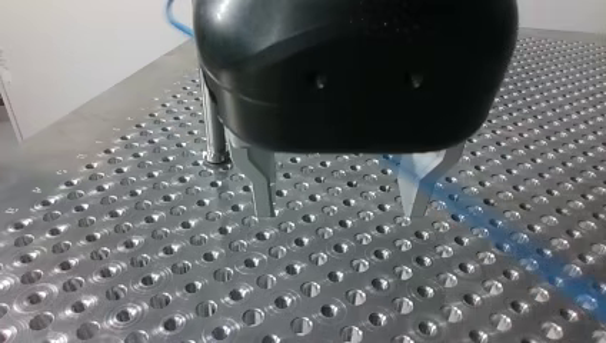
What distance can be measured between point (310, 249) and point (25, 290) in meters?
0.12

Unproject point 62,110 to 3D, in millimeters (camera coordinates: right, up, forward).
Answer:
(-814, 246, 1444)

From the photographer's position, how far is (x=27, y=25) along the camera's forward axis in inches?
50.92

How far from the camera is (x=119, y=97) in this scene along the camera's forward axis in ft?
1.19

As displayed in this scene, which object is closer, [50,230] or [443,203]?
[50,230]

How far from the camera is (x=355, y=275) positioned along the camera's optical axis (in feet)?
0.66

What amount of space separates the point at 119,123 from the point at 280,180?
14.1 cm

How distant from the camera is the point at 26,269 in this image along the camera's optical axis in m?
0.19

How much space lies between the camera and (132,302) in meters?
0.18

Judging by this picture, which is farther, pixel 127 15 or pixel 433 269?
pixel 127 15

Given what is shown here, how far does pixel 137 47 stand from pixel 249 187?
46.42 inches

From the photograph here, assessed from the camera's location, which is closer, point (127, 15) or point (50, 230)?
point (50, 230)

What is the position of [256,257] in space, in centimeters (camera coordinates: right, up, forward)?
(-2.5, -3.5, 20.7)

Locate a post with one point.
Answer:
[213,122]

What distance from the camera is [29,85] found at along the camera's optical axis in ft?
4.63

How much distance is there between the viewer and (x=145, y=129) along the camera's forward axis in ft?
1.03

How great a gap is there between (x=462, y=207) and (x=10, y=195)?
9.95 inches

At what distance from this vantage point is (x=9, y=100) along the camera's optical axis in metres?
1.47
